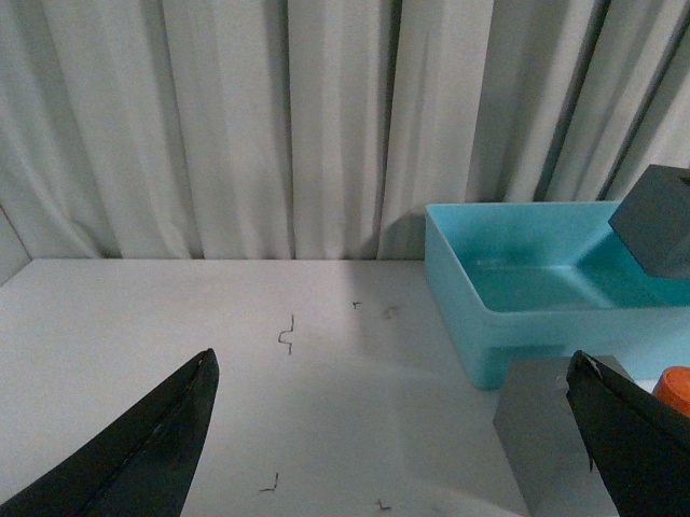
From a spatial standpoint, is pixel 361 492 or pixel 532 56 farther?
pixel 532 56

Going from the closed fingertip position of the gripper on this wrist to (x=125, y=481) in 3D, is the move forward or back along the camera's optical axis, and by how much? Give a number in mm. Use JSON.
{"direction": "back", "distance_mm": 36}

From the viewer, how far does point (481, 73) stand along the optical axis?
1.609 ft

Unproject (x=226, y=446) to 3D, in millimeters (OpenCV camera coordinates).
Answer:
(-103, 159, 374)

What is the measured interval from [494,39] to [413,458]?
0.46 m

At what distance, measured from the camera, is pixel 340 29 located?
46.3cm

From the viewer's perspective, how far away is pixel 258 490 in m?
0.34

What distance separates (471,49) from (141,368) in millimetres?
499

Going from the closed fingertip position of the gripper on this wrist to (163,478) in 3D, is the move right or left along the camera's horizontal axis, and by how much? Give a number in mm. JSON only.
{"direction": "left", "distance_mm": 41}

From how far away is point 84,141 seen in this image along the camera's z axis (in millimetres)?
524

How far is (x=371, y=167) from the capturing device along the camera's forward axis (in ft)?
1.82

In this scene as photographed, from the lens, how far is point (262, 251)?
628mm

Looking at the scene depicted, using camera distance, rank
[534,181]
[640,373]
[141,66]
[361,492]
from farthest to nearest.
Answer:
[534,181]
[141,66]
[640,373]
[361,492]

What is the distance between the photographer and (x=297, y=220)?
1.953 ft

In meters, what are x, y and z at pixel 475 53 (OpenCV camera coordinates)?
(0.147, -0.236, 0.477)

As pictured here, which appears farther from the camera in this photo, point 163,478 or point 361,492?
point 361,492

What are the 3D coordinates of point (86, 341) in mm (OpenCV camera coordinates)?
(-294, 88, 486)

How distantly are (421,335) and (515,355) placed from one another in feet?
0.40

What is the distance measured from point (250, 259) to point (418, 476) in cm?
39.1

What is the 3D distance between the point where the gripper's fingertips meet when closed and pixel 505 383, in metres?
0.30

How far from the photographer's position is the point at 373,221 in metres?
0.60

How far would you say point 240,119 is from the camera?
51.6cm

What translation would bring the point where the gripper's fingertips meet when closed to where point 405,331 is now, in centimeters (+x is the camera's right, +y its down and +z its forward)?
(6.3, 5.7, 40.5)

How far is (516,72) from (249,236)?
403 mm

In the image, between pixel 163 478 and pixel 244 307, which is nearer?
pixel 163 478

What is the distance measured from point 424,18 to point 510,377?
1.211 feet

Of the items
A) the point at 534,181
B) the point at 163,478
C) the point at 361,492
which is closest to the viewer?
the point at 163,478
